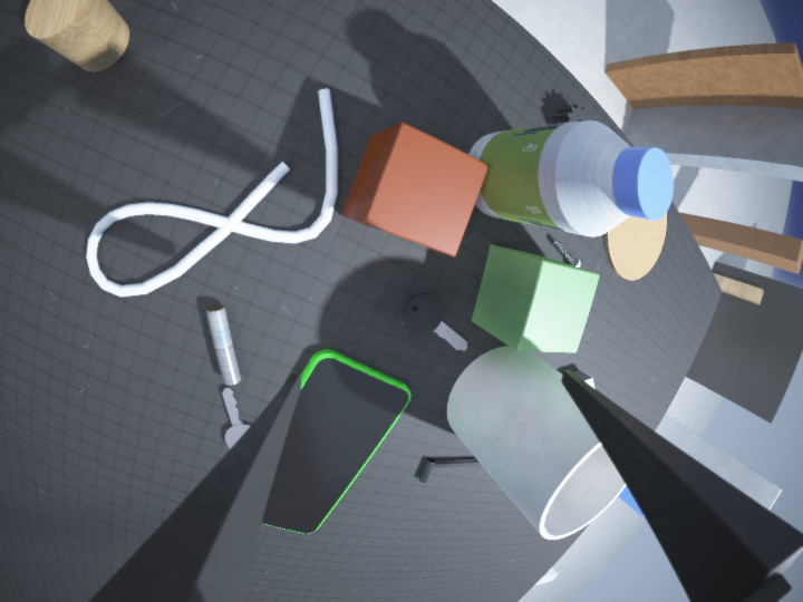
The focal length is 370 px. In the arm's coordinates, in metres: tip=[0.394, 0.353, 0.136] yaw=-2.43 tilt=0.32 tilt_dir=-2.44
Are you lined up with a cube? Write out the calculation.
Cube: pixel (416, 187)
Spot straight below the gripper: (374, 310)
Offset right in the image ≈ 0.005 m
Offset up in the image ≈ 0.072 m
Image right, in the arm's axes = (cos(yaw), sin(yaw)) = (cos(-2.43), sin(-2.43)) = (-0.757, -0.653)
Image up, in the arm's axes = (-sin(yaw), cos(yaw)) = (0.653, -0.757)
Move = offset right × image right + offset up × image up = 0.005 × (-0.757, -0.653) + 0.072 × (0.653, -0.757) = (0.043, -0.058) m
New position = tip + move = (0.394, 0.353) + (0.043, -0.058) = (0.437, 0.295) m
Distance to move = √(0.043² + (-0.058)²) = 0.072 m
Lined up (within 0.02 m)? 0.072 ≥ 0.02, so no
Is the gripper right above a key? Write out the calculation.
Key: pixel (429, 320)
Spot straight below the gripper: (374, 310)
Offset right in the image ≈ 0.034 m
Offset up in the image ≈ -0.008 m
Image right, in the arm's axes = (cos(yaw), sin(yaw)) = (cos(-2.43), sin(-2.43)) = (-0.757, -0.653)
Image up, in the arm's axes = (-sin(yaw), cos(yaw)) = (0.653, -0.757)
Move = offset right × image right + offset up × image up = 0.034 × (-0.757, -0.653) + (-0.008) × (0.653, -0.757) = (-0.031, -0.016) m
New position = tip + move = (0.394, 0.353) + (-0.031, -0.016) = (0.363, 0.337) m
Distance to move = √((-0.031)² + (-0.016)²) = 0.035 m
Lined up (within 0.02 m)? 0.035 ≥ 0.02, so no
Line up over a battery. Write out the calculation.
Battery: pixel (223, 345)
Spot straight below the gripper: (374, 310)
Offset right in the image ≈ -0.087 m
Offset up in the image ≈ -0.006 m
Image right, in the arm's axes = (cos(yaw), sin(yaw)) = (cos(-2.43), sin(-2.43)) = (-0.757, -0.653)
Image up, in the arm's axes = (-sin(yaw), cos(yaw)) = (0.653, -0.757)
Move = offset right × image right + offset up × image up = -0.087 × (-0.757, -0.653) + (-0.006) × (0.653, -0.757) = (0.062, 0.061) m
New position = tip + move = (0.394, 0.353) + (0.062, 0.061) = (0.456, 0.414) m
Distance to move = √(0.062² + 0.061²) = 0.087 m
Lined up before the move (within 0.02 m)? 0.087 ≥ 0.02, so no
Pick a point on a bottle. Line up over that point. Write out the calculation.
Bottle: pixel (571, 177)
Spot straight below the gripper: (374, 310)
Offset right in the image ≈ 0.060 m
Offset up in the image ≈ 0.080 m
Image right, in the arm's axes = (cos(yaw), sin(yaw)) = (cos(-2.43), sin(-2.43)) = (-0.757, -0.653)
Image up, in the arm's axes = (-sin(yaw), cos(yaw)) = (0.653, -0.757)
Move = offset right × image right + offset up × image up = 0.060 × (-0.757, -0.653) + 0.080 × (0.653, -0.757) = (0.007, -0.100) m
New position = tip + move = (0.394, 0.353) + (0.007, -0.100) = (0.401, 0.253) m
Distance to move = √(0.007² + (-0.100)²) = 0.100 m
Lined up before the move (within 0.02 m)? 0.100 ≥ 0.02, so no
